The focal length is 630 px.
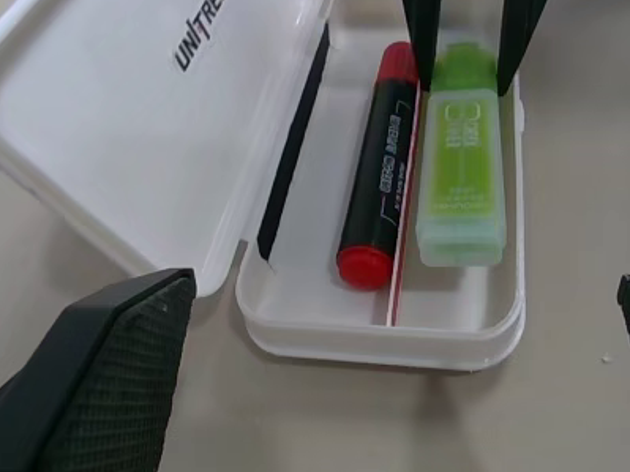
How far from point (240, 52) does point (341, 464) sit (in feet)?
0.511

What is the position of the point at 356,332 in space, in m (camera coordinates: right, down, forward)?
(0.012, 0.028, 0.178)

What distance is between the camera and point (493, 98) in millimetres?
225

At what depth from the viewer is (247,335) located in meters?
0.207

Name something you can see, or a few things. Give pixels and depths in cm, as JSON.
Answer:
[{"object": "pencil case", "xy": [147, 63], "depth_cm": 20.2}, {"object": "red marker", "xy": [381, 164], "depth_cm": 22.5}]

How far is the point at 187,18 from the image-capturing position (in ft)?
0.723

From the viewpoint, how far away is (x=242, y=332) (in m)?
0.208

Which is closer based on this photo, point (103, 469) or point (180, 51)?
point (103, 469)

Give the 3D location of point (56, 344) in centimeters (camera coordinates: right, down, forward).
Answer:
(-2.9, 1.2, 7.2)

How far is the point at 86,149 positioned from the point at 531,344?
0.140 meters

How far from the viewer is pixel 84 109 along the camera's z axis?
0.586 ft

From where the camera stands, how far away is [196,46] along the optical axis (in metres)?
0.223

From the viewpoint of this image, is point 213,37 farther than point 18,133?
Yes

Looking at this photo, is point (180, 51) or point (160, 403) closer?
point (160, 403)

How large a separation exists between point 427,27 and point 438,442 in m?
0.152

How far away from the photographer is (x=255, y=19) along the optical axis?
0.831 ft

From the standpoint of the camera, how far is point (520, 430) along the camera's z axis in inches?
6.63
